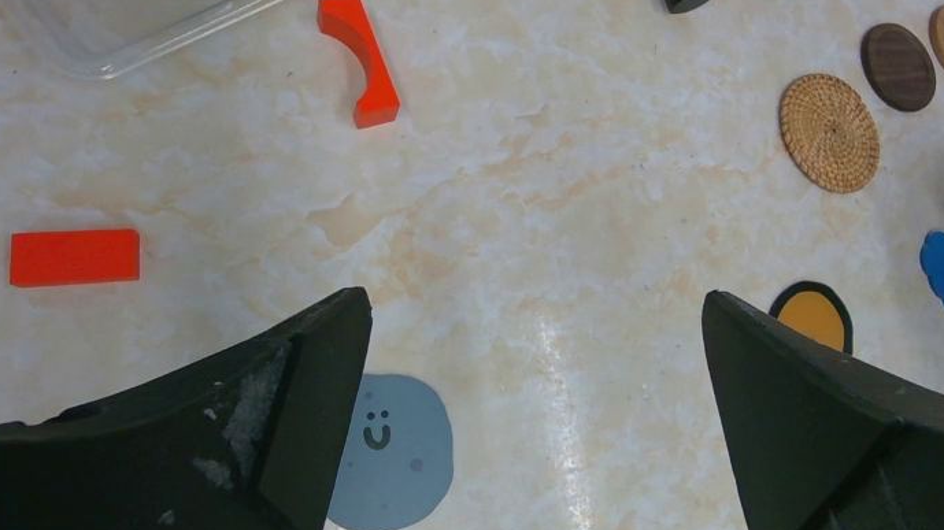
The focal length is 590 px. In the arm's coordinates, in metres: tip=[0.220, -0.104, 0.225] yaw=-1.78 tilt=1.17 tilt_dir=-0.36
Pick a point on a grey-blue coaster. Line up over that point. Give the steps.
Grey-blue coaster: pixel (393, 449)
Going straight down, the gripper lands at: (404, 357)
Offset right in the image ≈ -0.004 m
Offset up in the image ≈ -0.051 m
Image right, in the arm's axes = (cos(yaw), sin(yaw)) = (cos(-1.78), sin(-1.78)) = (-0.208, -0.978)
Image up, in the arm's axes = (-sin(yaw), cos(yaw)) = (0.978, -0.208)
Move = offset right · image right + offset up · image up = -0.004 · (-0.208, -0.978) + (-0.051) · (0.978, -0.208) = (-0.049, 0.015) m
Goal = tip + move = (0.220, -0.104) + (-0.049, 0.015) = (0.171, -0.089) m
Distance to move = √((-0.049)² + 0.015²) = 0.051 m
Lined up already (within 0.02 m)? 0.051 ≥ 0.02, so no
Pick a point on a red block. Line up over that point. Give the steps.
Red block: pixel (74, 258)
Going straight down, the gripper lands at: (404, 357)
Offset right in the image ≈ -0.166 m
Offset up in the image ≈ 0.041 m
Image right, in the arm's axes = (cos(yaw), sin(yaw)) = (cos(-1.78), sin(-1.78)) = (-0.208, -0.978)
Image up, in the arm's axes = (-sin(yaw), cos(yaw)) = (0.978, -0.208)
Move = offset right · image right + offset up · image up = -0.166 · (-0.208, -0.978) + 0.041 · (0.978, -0.208) = (0.075, 0.154) m
Goal = tip + move = (0.220, -0.104) + (0.075, 0.154) = (0.295, 0.050) m
Distance to move = √(0.075² + 0.154²) = 0.171 m
Lined up already (within 0.02 m)? 0.171 ≥ 0.02, so no
